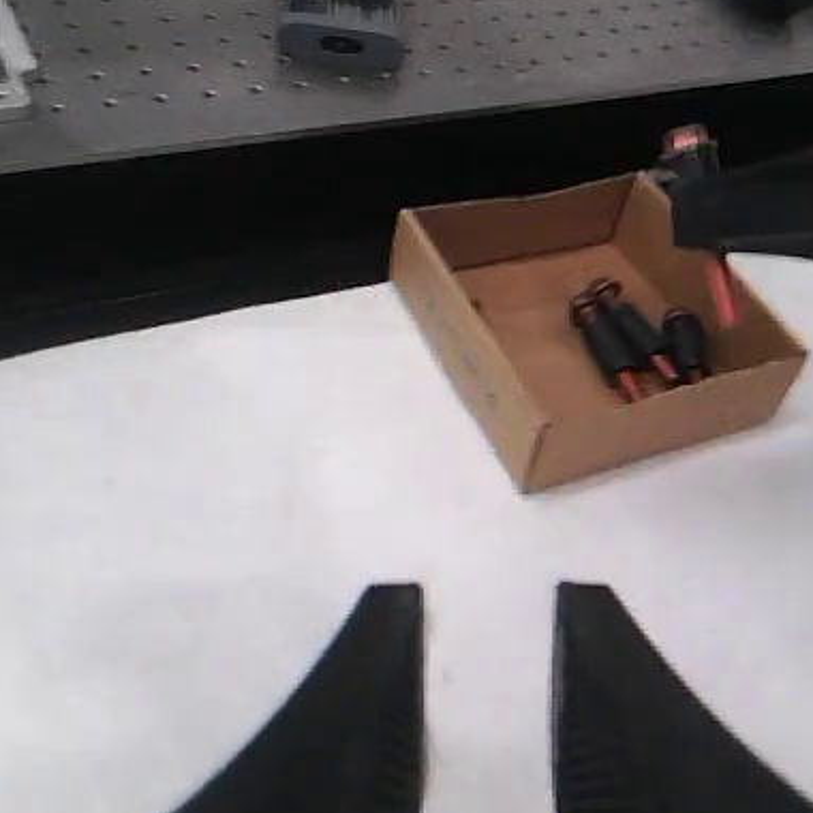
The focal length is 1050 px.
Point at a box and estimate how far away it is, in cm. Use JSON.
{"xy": [542, 428], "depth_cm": 44.2}
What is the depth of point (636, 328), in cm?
54.0
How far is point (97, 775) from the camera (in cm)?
36.1
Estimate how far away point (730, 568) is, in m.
0.467
